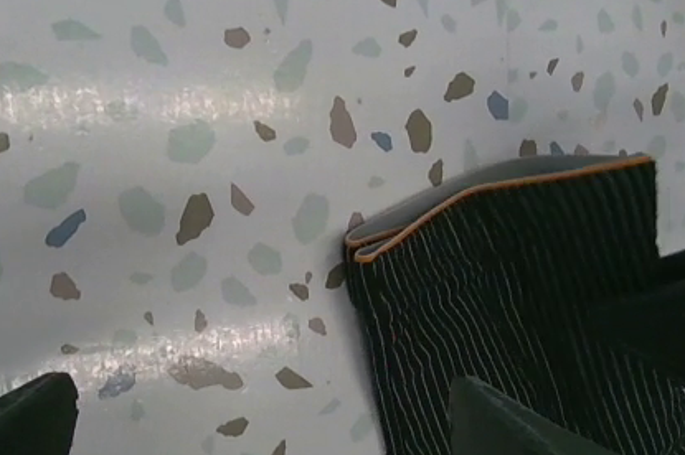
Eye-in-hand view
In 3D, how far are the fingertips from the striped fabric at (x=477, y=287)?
From the fingertips, the distance to the striped fabric at (x=477, y=287) comes to 164 mm.
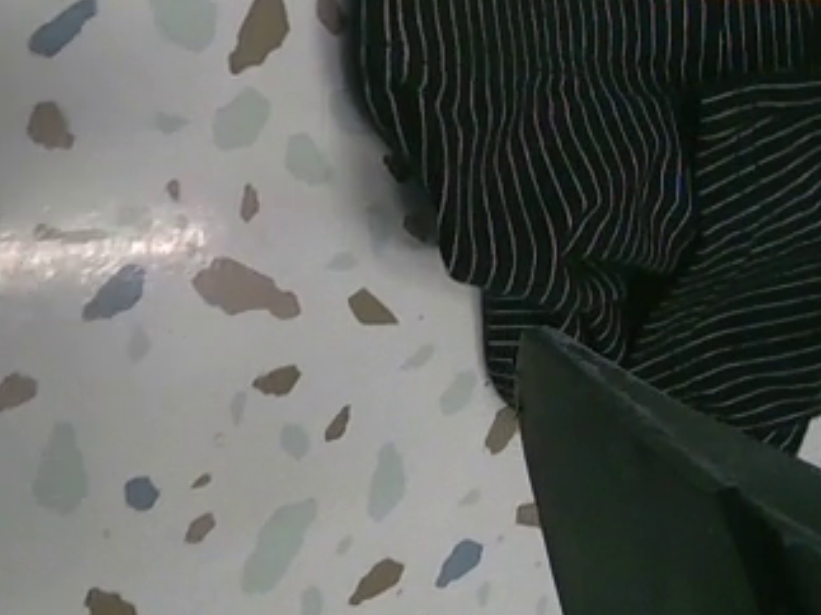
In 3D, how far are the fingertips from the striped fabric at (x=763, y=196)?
From the fingertips, the distance to the striped fabric at (x=763, y=196) comes to 191 mm.
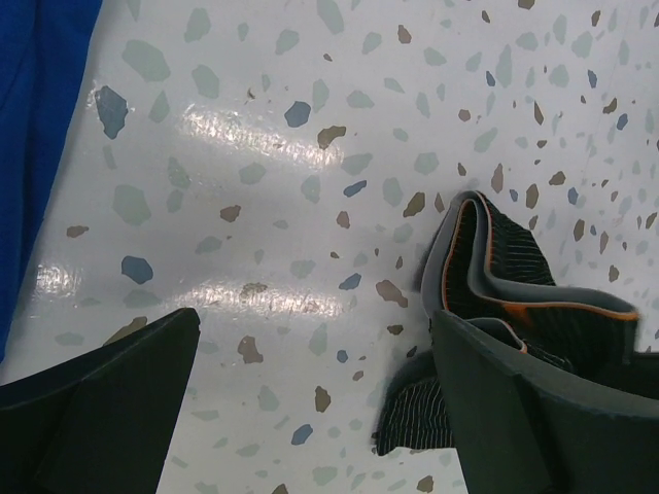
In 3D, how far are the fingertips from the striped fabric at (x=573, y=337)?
From the fingertips, the distance to the striped fabric at (x=573, y=337) comes to 131 mm.
